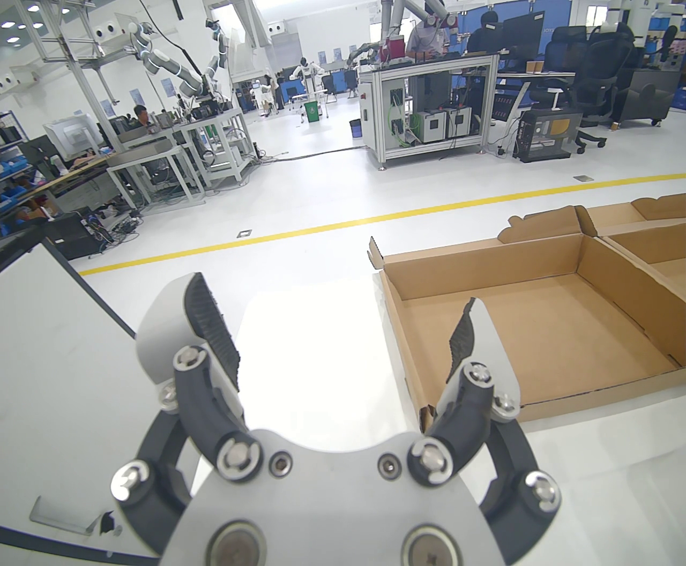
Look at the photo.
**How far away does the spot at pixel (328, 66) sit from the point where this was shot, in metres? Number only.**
5.231

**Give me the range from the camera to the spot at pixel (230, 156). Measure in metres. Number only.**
3.209

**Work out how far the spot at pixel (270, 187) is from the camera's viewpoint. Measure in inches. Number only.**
119.1

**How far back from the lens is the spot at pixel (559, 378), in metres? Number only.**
0.276

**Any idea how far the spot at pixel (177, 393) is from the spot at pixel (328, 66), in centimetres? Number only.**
697.7

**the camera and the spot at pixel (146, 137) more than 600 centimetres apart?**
no

